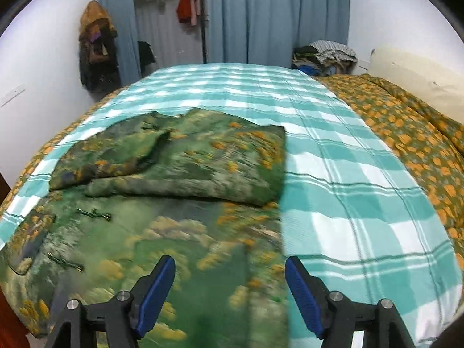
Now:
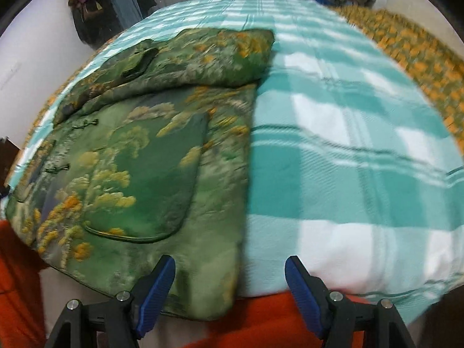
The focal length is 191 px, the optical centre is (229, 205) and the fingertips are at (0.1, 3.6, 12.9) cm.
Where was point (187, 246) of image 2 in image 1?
out of view
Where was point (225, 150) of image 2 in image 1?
[272, 292]
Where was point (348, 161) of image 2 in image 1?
[358, 275]
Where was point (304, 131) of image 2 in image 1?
[326, 258]
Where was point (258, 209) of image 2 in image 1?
[296, 333]
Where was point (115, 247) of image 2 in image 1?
out of view
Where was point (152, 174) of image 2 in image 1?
[200, 310]
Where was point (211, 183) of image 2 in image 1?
[265, 325]
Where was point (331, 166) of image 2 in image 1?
[346, 284]
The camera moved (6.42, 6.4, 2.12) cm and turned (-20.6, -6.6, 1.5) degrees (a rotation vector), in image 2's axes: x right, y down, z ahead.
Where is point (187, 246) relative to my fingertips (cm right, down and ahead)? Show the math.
In image 1: out of view, so can't triangulate
Depth by eye ≈ 12.4 cm
Right of the camera = (x − centre x) × depth ÷ focal length = (187 − 229) × 12.4 ÷ 191 = -2.7 cm
Down from the camera = (y − centre y) × depth ÷ focal length = (246 − 205) × 12.4 ÷ 191 = 2.7 cm
Offset = (right, down, depth) − fingertips = (-2.7, 2.7, 12.4) − (0.1, 3.6, 12.9) = (-2.8, -0.9, -0.5) cm
Between the fingers? maybe
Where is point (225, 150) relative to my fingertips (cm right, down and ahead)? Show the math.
In image 1: (272, 292)
Lens distortion: too large to triangulate
Depth by eye ≈ 15.5 cm
Right of the camera = (x − centre x) × depth ÷ focal length = (225 − 229) × 15.5 ÷ 191 = -0.3 cm
Down from the camera = (y − centre y) × depth ÷ focal length = (150 − 205) × 15.5 ÷ 191 = -4.5 cm
Offset = (right, down, depth) − fingertips = (-0.3, -4.5, 15.5) − (0.1, 3.6, 12.9) = (-0.4, -8.1, 2.6) cm
Between the fingers? no
